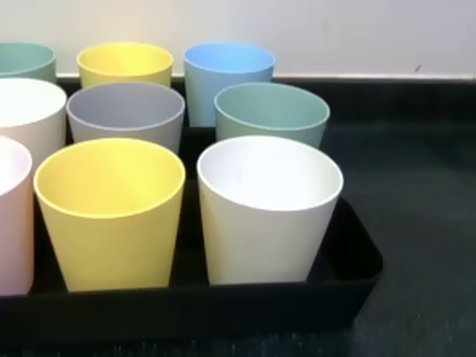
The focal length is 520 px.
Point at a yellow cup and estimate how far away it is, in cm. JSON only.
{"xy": [110, 179], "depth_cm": 29.6}
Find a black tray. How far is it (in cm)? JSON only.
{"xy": [52, 315], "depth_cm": 25.9}
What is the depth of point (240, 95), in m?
0.367
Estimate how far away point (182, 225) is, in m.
0.340
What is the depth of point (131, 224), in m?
0.237
